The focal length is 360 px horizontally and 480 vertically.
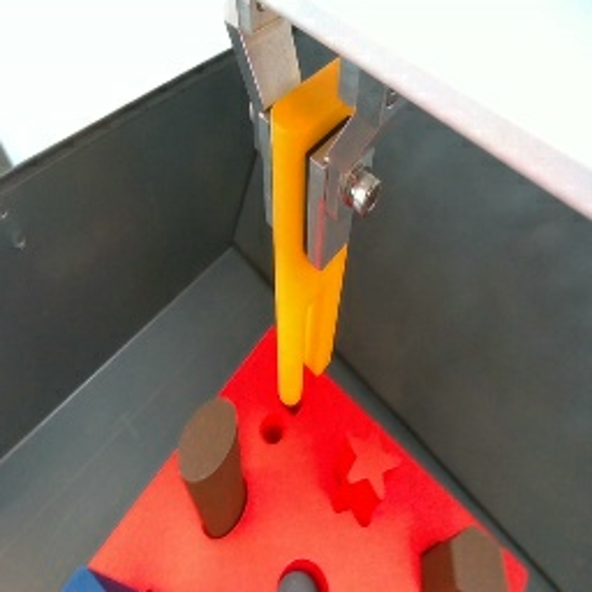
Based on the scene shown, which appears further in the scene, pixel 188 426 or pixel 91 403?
pixel 91 403

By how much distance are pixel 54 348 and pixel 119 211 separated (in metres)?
0.104

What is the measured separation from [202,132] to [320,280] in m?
0.229

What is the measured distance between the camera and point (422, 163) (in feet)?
1.044

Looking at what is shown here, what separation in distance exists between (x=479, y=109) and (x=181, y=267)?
0.352m

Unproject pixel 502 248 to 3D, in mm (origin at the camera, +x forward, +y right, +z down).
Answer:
(290, 173, -29)

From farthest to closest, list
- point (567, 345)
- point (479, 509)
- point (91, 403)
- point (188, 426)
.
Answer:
point (91, 403)
point (479, 509)
point (567, 345)
point (188, 426)

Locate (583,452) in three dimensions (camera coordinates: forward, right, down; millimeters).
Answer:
(268, 221, 88)

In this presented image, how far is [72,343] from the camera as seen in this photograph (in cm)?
31.9

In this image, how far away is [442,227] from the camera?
12.28 inches

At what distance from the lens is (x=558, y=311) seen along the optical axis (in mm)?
274

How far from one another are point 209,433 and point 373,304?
0.213 meters

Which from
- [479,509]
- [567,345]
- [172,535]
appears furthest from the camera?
[479,509]

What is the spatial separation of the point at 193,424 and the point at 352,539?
0.141m

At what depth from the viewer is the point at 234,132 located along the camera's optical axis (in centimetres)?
37.4

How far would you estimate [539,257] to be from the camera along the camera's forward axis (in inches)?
10.96

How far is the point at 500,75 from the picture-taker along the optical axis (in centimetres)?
6.2

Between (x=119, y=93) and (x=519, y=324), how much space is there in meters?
0.410

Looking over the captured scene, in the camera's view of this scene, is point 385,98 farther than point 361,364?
No

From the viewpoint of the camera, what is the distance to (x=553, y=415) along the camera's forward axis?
27.7cm

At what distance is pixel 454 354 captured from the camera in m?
0.310

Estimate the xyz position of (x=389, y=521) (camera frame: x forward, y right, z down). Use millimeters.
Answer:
(254, 71, 120)

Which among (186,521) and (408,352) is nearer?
(186,521)
